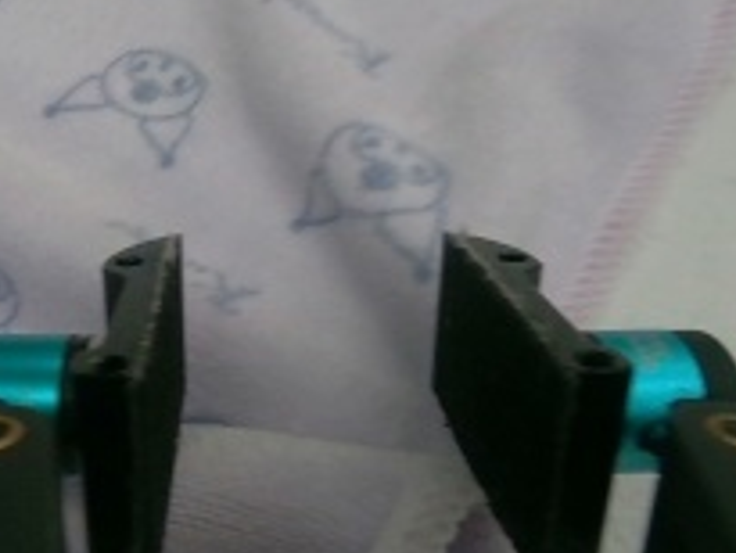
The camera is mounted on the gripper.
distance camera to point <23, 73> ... 13.1 centimetres
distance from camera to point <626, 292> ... 12.3 centimetres
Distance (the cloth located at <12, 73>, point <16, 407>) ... 8.6 centimetres
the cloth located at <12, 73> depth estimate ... 13.2 centimetres
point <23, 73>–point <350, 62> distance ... 5.9 centimetres
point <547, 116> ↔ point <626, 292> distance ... 3.7 centimetres
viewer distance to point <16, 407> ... 6.9 centimetres
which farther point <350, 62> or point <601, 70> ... point <601, 70>
